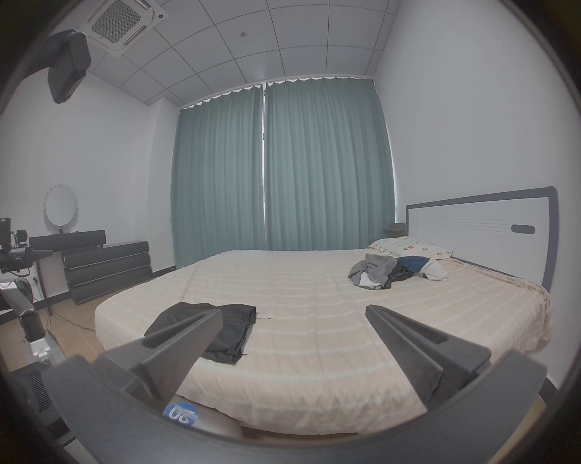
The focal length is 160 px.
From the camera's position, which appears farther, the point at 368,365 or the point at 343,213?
the point at 343,213

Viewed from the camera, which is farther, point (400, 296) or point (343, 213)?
point (343, 213)

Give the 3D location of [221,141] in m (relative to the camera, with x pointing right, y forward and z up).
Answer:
(-1.027, 2.017, 1.359)

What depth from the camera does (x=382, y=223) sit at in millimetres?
1845

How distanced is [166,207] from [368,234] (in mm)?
3023

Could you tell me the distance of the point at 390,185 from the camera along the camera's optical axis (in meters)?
1.768

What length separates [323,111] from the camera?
1.796 meters

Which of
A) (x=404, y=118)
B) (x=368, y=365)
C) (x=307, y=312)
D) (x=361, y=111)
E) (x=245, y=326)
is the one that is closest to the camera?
(x=368, y=365)

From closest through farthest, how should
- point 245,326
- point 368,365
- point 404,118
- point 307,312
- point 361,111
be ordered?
point 368,365
point 245,326
point 307,312
point 404,118
point 361,111

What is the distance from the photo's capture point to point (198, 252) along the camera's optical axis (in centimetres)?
219.5

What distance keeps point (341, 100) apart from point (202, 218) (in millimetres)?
2630

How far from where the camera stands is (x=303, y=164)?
189.5cm

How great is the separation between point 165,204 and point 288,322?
8.762ft

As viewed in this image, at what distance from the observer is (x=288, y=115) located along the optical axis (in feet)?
6.109

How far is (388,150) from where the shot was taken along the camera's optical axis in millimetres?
1718

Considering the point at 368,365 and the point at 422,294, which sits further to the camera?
the point at 422,294

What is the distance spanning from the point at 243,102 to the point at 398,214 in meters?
2.713

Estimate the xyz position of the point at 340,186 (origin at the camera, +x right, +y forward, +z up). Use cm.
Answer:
(62.4, 185.1, 57.4)

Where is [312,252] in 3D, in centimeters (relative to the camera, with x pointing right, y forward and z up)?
(22.4, 158.6, -19.8)

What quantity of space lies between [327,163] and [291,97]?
117.9 centimetres

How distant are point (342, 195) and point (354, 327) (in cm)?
170.1

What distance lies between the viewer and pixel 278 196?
196.8cm

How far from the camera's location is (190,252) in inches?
87.32
